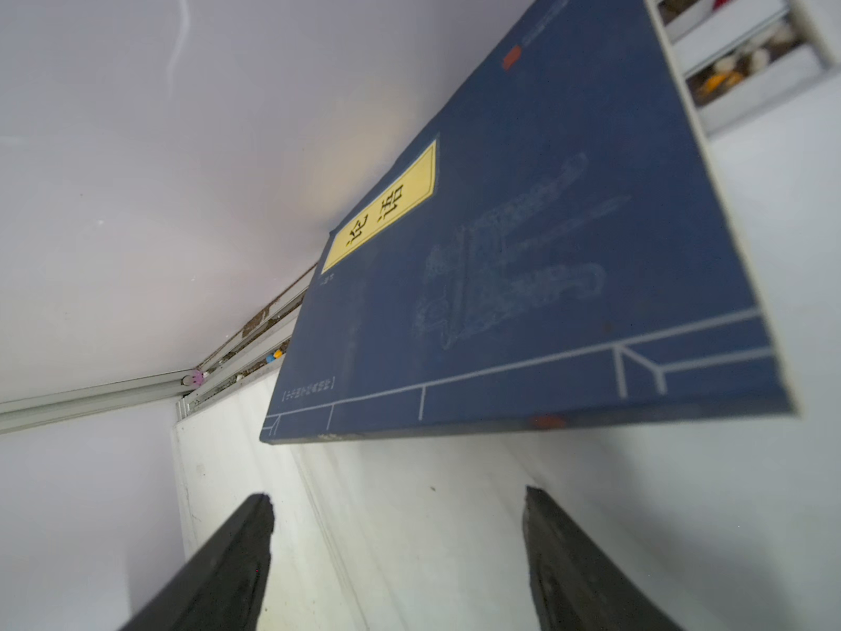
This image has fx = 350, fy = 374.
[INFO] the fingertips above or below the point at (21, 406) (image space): below
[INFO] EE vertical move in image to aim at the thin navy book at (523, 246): up
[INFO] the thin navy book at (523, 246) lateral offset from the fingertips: right 1.3 inches
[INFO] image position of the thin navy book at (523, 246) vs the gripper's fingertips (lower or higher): higher
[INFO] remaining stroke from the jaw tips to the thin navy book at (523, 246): 1.0 inches
